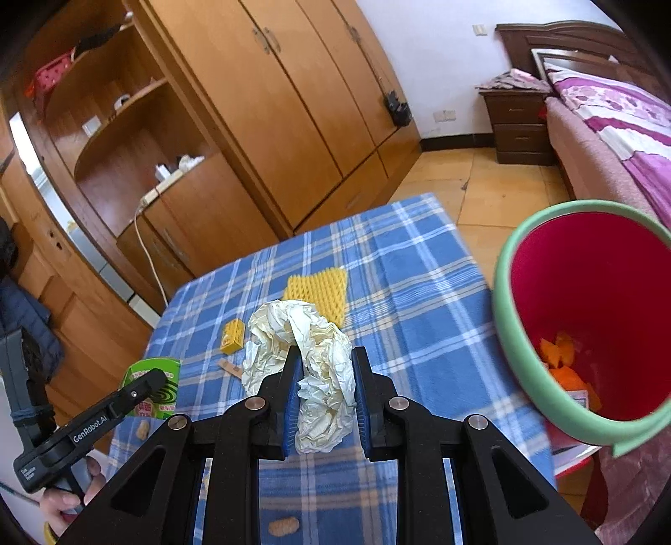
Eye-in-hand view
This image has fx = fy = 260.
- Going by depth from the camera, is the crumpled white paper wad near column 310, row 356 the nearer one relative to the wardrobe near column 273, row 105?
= Yes.
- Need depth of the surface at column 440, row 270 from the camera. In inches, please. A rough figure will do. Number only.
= 10
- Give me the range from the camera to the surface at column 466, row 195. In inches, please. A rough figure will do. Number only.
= 49
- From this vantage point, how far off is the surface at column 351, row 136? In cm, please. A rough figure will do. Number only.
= 115
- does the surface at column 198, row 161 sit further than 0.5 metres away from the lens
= Yes.
